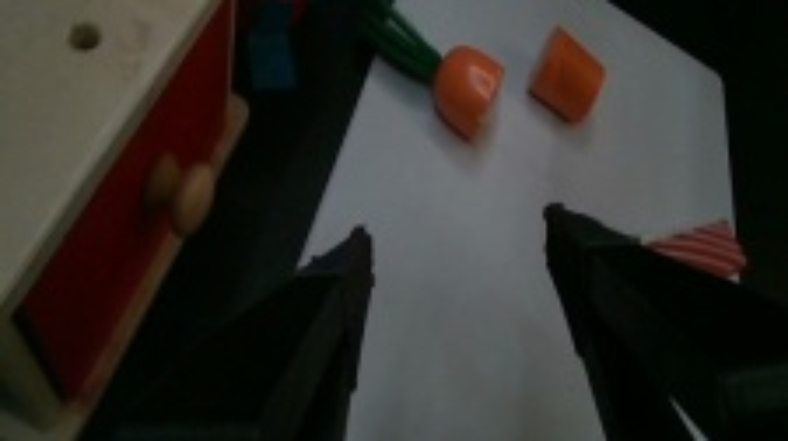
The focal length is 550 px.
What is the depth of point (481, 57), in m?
0.321
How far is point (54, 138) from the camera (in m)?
0.145
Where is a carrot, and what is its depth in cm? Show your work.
Pixel: (569, 82)
Edges: (540, 58), (598, 97)
Span in pixels = √((598 - 540)² + (97 - 58)²) = 70 px
Real span ≈ 4.3 cm
Distance = focal length · real span / span in pixels = 550 · 4.3 / 70 = 33.8 cm
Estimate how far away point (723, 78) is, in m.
0.466
